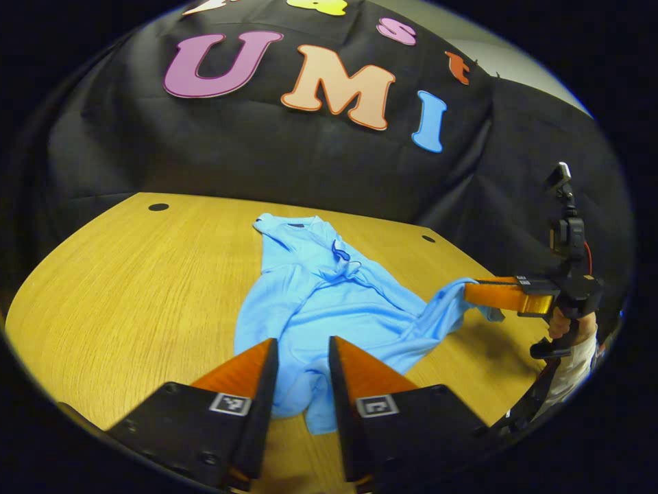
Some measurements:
The surface at x=188, y=151 sits 45.6 centimeters from the camera.
The surface at x=283, y=209 sits 58.5 centimeters from the camera.
From the lens, the surface at x=377, y=308 is about 27.2 centimeters away.
Measured in 3D, the distance from the surface at x=304, y=298 to the surface at x=425, y=222 is 73.3 centimeters.
The distance between the camera and the surface at x=356, y=138 comes out to 57.9 centimeters.
